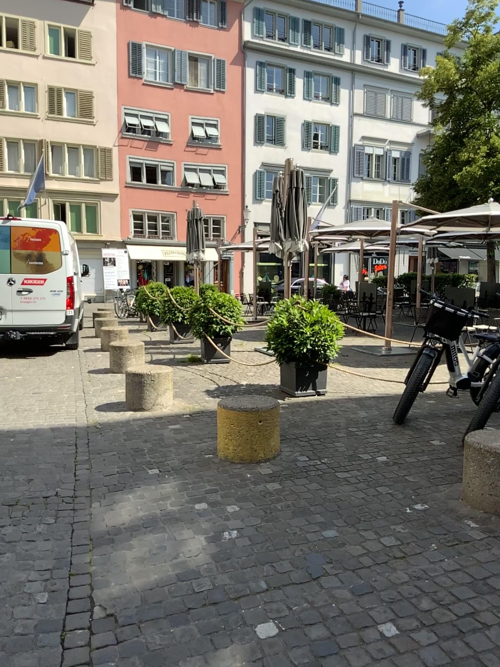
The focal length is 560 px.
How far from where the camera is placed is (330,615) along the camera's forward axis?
2320 millimetres

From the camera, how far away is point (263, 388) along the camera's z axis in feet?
15.4

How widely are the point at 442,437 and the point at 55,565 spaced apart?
3.29 meters

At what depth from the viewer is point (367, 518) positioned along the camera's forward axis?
10.6ft

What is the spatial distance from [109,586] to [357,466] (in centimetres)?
208

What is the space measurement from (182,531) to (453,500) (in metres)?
1.70

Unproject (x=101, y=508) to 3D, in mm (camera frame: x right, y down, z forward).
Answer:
(-904, 1067, 3361)

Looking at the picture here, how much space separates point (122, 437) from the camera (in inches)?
187

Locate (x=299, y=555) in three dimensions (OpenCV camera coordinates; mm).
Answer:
(245, 1131, 2814)

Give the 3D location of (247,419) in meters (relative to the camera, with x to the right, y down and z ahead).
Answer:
(-0.03, 0.67, 4.21)

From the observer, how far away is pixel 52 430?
4902 mm

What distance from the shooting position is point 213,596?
8.09ft

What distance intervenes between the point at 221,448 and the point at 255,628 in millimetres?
2057

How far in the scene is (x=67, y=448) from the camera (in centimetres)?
446

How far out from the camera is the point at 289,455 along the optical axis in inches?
169

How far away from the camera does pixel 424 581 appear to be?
8.44 ft
